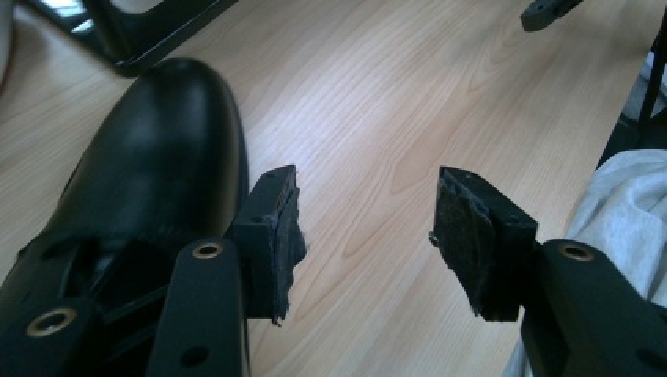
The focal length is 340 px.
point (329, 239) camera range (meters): 0.225
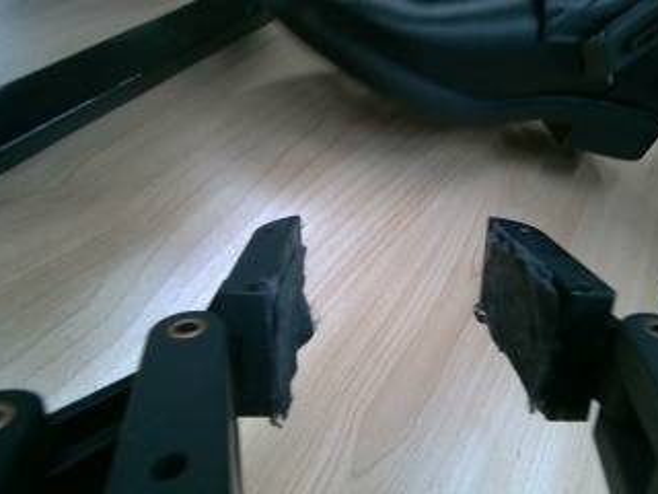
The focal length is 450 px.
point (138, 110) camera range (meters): 0.232
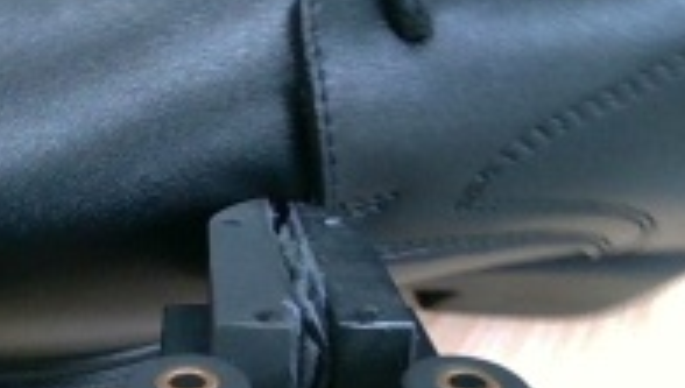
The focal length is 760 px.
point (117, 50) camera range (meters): 0.118
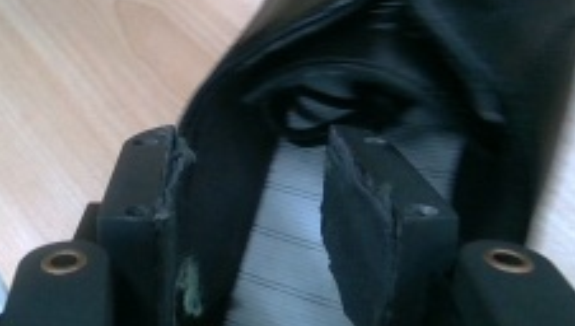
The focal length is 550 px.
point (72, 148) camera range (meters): 0.241
